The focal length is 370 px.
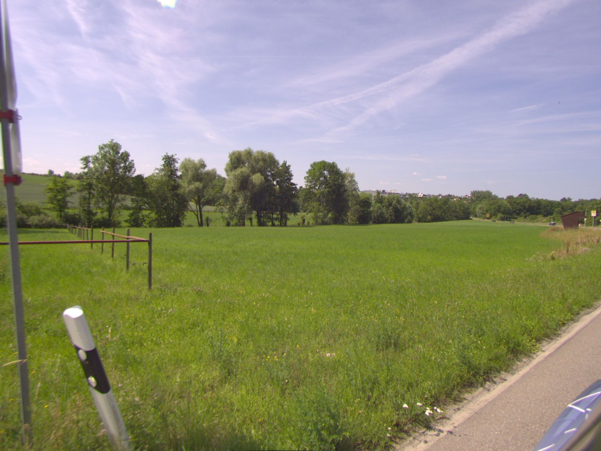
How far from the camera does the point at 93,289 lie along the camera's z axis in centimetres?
754

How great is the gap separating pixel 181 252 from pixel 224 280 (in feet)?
25.8

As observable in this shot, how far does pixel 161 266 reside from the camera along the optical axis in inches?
482

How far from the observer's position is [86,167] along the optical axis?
69.7 metres

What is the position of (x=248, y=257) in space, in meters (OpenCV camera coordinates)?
(-2.18, 1.27, 15.39)

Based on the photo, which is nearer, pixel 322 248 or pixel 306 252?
pixel 306 252

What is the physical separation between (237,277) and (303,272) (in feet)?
6.30

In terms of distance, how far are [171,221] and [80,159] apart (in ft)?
67.2

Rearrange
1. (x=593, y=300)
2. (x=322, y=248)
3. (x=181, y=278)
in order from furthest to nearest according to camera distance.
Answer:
(x=322, y=248)
(x=181, y=278)
(x=593, y=300)

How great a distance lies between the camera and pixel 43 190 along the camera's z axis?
63.3 meters

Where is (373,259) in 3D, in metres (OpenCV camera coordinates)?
(3.13, 1.44, 16.39)

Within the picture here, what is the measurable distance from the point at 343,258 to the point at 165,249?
938cm

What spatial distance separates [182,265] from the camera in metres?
12.6

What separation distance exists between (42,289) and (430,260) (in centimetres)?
1370

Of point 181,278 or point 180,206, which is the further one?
point 180,206

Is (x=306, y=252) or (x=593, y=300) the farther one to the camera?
(x=306, y=252)

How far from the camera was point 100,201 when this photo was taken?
224 feet

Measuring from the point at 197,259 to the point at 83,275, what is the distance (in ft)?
16.5

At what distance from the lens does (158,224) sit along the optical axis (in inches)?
3007

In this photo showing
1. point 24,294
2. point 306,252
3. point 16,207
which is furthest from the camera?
point 16,207

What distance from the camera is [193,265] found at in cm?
1298

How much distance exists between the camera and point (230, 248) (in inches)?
810

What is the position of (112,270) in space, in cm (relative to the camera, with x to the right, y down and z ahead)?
(-537, 123, 1039)
